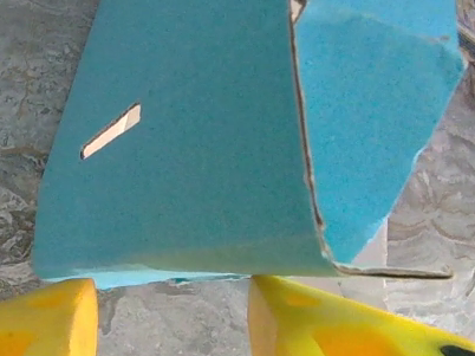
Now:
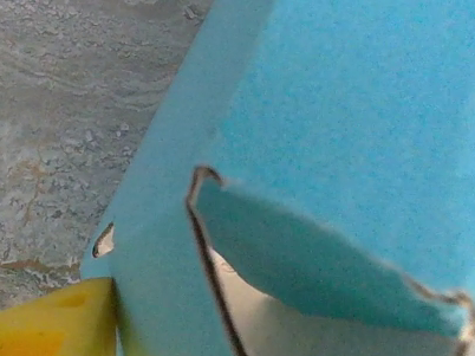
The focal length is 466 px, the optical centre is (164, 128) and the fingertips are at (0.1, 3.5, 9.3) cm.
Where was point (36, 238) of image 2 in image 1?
[29, 129]
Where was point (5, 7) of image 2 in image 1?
out of view
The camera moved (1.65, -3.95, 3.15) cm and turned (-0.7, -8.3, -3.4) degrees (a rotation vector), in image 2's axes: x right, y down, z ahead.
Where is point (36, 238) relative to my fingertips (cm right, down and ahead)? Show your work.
Match in image 1: (29, 129)
Lens distortion: small
Corrected for the turn = (29, 129) rotated by (0.7, 8.3, 3.4) degrees = (100, 118)
Parallax in y = 118 - 238 = -120 px
Pixels from centre = 118 - 128 = -10 px
Depth = (focal length * move down - pixels from centre * move ahead) / parallax = (466 * (-3.95) - (-10) * 3.15) / (-120) = (-1840.7 - (-31.5)) / (-120) = -1809.2 / (-120) = 15.1 cm
Right of the camera = (x - centre x) * depth / focal length = (36 - 164) * 15.1 / 466 = -4.1 cm
Down from the camera = (y - centre y) * depth / focal length = (238 - 128) * 15.1 / 466 = 3.6 cm
From the fingertips = (right, down, depth) - fingertips = (-4.1, 3.6, 15.1) - (0.1, 3.5, 9.3) = (-4.2, 0.1, 5.8) cm
Between the fingers? no
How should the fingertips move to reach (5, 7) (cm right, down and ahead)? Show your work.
Match in image 1: out of view, so can't triangulate
Estimated depth: about 16.3 cm
Right of the camera = (x - centre x) * depth / focal length = (5 - 164) * 16.3 / 466 = -5.6 cm
Down from the camera = (y - centre y) * depth / focal length = (7 - 128) * 16.3 / 466 = -4.2 cm
From the fingertips = (right, down, depth) - fingertips = (-5.6, -4.2, 16.3) - (0.1, 3.5, 9.3) = (-5.7, -7.7, 7.0) cm
Between the fingers? no
